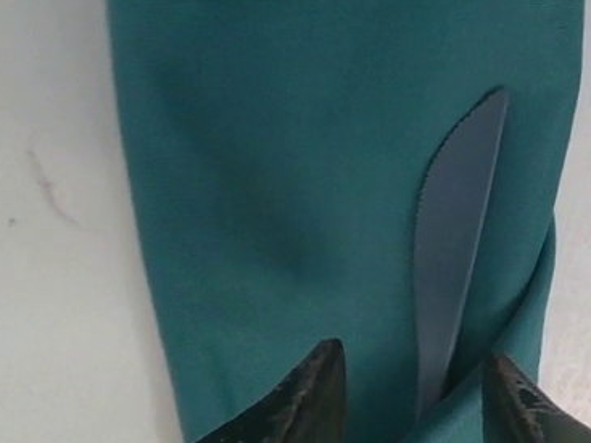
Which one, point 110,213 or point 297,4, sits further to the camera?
point 110,213

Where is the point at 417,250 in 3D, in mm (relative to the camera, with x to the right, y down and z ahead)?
(28, 6, 153)

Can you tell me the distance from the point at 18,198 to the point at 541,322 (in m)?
0.12

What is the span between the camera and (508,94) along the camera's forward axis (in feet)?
0.46

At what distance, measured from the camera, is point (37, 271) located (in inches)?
6.62

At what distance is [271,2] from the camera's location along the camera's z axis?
0.443 feet

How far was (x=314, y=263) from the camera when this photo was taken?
0.15 m

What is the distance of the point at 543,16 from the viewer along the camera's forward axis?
134 mm

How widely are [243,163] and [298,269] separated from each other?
0.085ft

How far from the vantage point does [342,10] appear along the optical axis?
0.14 m

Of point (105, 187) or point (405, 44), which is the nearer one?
point (405, 44)

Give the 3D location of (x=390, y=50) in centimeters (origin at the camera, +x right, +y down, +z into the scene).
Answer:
(1.9, -3.3, 13.7)

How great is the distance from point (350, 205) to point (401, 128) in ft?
0.07

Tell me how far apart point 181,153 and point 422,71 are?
5.2cm

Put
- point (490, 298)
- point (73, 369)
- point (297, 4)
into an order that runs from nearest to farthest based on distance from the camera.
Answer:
point (297, 4), point (490, 298), point (73, 369)

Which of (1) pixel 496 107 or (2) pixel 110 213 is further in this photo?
(2) pixel 110 213

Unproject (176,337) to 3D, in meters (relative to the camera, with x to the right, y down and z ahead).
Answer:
(-0.027, 0.027, 0.167)

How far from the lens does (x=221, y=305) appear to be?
0.16 m

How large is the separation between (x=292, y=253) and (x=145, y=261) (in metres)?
0.03

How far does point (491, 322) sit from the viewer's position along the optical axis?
6.19 inches

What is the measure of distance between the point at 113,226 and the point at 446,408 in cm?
8.7

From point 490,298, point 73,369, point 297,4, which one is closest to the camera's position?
point 297,4

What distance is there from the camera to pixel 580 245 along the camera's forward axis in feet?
0.53
